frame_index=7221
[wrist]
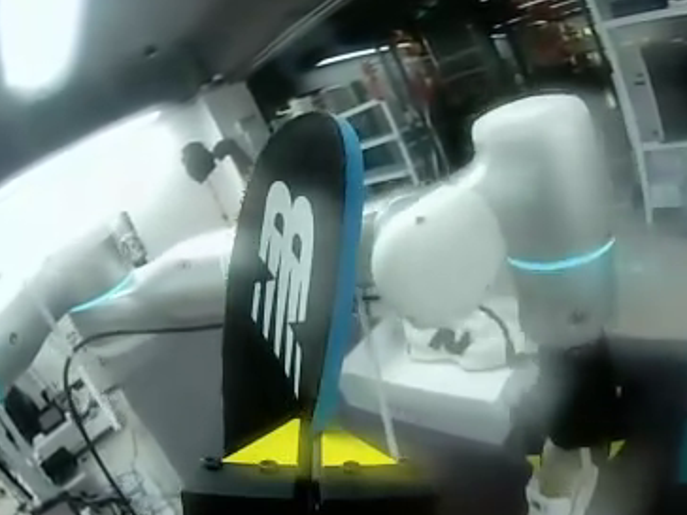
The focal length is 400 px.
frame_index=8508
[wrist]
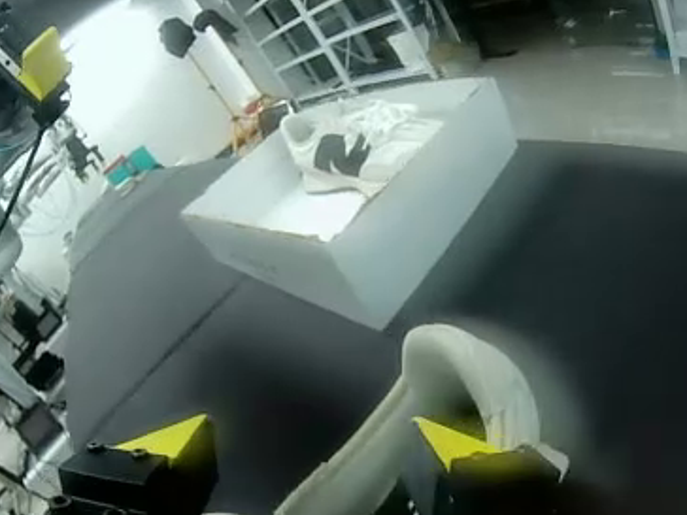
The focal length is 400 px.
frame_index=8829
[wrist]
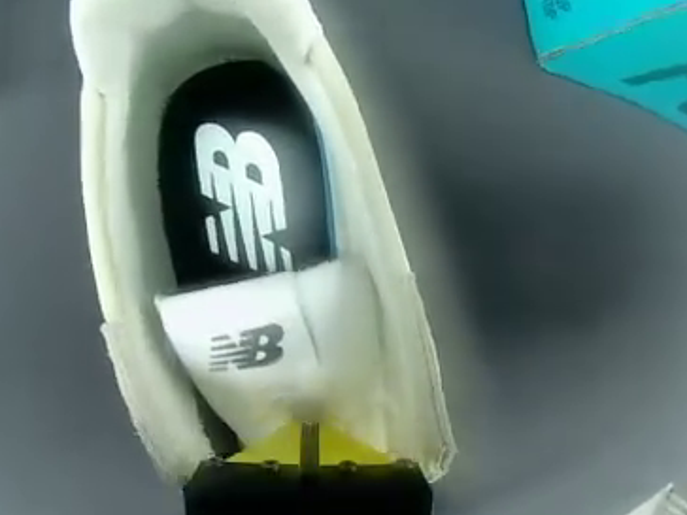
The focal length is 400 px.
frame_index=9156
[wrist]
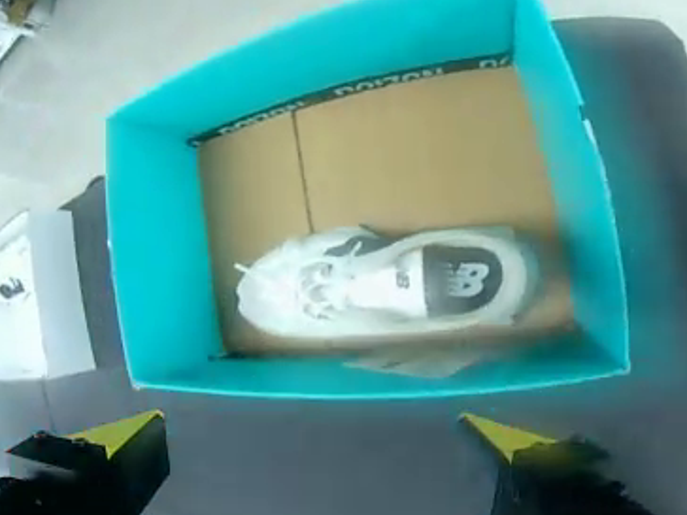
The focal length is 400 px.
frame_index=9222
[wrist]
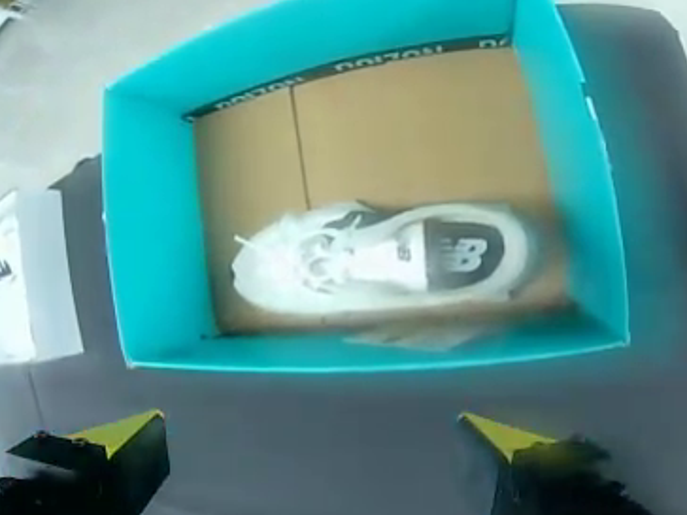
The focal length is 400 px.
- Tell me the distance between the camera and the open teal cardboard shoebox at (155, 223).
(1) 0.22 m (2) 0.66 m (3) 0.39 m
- 3
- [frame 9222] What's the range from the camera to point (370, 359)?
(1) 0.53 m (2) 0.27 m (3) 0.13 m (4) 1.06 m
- 2
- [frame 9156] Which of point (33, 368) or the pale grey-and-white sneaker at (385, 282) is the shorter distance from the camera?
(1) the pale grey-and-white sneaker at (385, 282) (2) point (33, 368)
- 1
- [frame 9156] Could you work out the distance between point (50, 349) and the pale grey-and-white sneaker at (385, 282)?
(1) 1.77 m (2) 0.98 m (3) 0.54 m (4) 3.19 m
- 3
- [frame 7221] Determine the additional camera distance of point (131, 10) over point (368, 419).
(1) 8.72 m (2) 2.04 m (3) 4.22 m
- 2
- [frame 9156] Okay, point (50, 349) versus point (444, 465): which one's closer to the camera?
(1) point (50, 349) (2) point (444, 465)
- 2
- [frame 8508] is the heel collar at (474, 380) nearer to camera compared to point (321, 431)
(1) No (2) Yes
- 2
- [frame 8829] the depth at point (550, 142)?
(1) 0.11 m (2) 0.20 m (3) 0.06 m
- 2
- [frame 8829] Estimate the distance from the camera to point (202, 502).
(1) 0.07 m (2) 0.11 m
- 1
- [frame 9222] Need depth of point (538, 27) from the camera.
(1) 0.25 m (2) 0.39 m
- 1
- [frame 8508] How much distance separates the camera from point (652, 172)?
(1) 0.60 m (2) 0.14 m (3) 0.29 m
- 3
